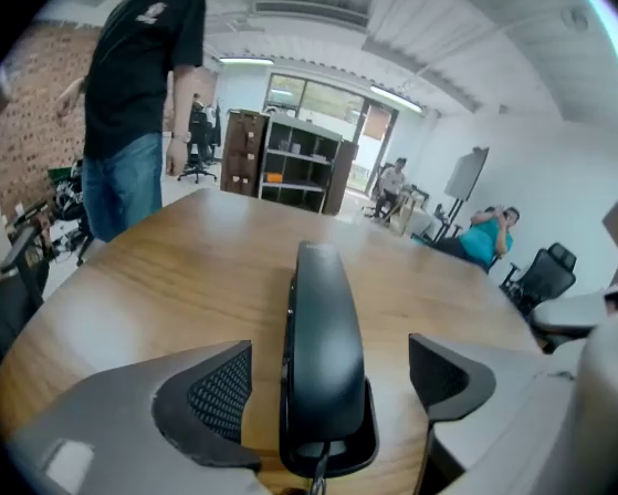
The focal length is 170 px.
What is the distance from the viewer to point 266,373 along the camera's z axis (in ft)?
0.34

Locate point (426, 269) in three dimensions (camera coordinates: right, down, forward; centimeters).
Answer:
(23.8, 4.4, 28.9)

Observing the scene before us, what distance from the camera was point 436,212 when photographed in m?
1.88

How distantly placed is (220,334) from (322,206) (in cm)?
165.6

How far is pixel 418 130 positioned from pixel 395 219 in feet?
8.23

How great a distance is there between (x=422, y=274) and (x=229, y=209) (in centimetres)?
38.2

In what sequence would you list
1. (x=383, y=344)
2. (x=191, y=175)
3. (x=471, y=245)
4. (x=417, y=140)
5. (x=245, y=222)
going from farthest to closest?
(x=417, y=140) > (x=191, y=175) > (x=471, y=245) > (x=245, y=222) > (x=383, y=344)

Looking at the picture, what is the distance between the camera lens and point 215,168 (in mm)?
2995

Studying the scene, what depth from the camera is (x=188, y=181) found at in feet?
7.33

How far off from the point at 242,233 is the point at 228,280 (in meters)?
0.10

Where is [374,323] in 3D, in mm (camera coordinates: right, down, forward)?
(69, 82, 160)

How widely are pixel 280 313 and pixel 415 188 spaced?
333.2cm

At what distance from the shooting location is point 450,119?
2.09m

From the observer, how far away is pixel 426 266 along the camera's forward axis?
30.1cm

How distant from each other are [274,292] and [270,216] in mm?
180

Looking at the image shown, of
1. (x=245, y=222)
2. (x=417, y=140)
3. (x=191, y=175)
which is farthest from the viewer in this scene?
(x=417, y=140)

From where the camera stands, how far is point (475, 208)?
1641 millimetres

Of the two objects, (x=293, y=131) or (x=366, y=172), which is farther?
(x=366, y=172)

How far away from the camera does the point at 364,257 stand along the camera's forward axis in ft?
0.88

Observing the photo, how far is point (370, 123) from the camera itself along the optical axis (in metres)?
3.21

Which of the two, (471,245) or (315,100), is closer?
(471,245)

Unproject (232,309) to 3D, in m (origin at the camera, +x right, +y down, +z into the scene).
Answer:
(-0.070, 0.055, 0.139)

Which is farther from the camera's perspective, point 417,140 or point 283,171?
point 417,140
